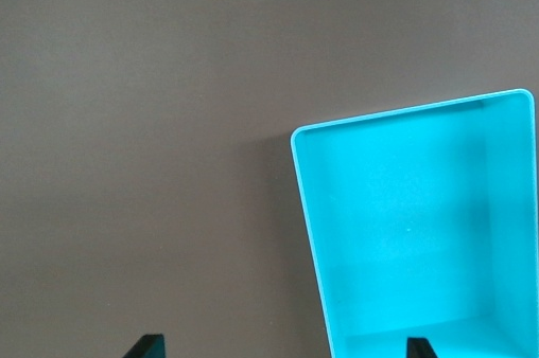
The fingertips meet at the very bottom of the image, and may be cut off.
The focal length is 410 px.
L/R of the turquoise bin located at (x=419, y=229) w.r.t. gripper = right
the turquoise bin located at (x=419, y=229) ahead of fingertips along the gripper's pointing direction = 37.0 cm
